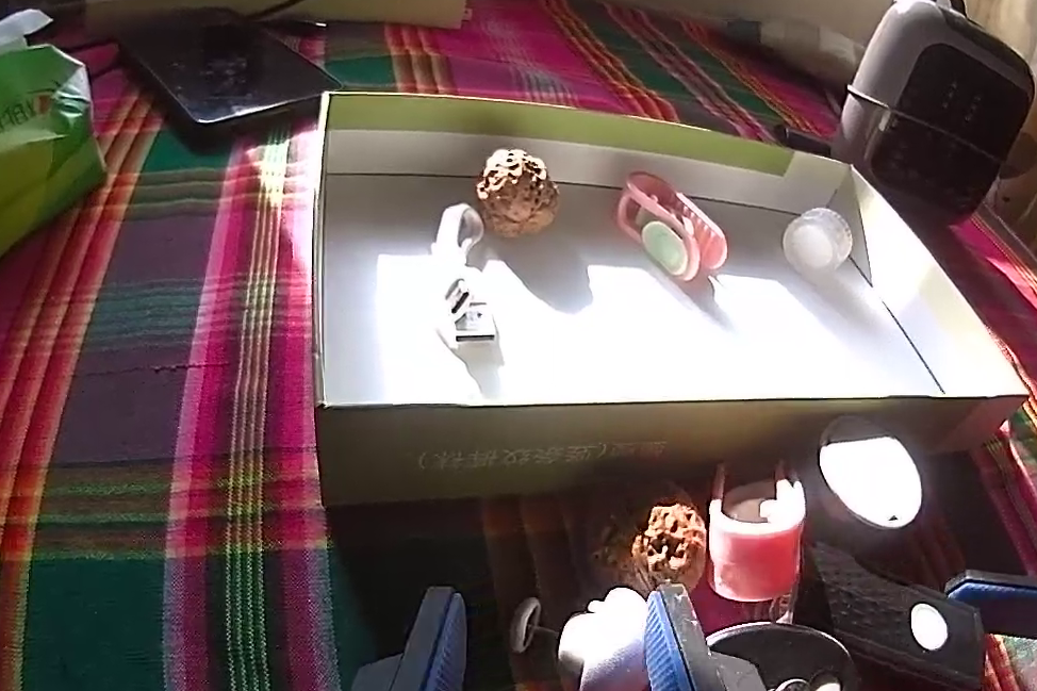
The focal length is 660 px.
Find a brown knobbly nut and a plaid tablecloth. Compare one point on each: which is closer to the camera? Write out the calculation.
Brown knobbly nut: at (670, 545), depth ~ 14.0 cm
Plaid tablecloth: at (23, 566), depth ~ 11.5 cm
Depths: 11.5 < 14.0
Answer: plaid tablecloth
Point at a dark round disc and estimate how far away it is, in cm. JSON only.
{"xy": [790, 668], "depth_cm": 12.8}
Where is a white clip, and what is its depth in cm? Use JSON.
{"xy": [465, 295], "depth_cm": 19.1}
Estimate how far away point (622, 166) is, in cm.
25.4
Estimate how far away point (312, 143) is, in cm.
23.6
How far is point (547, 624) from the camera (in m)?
0.145
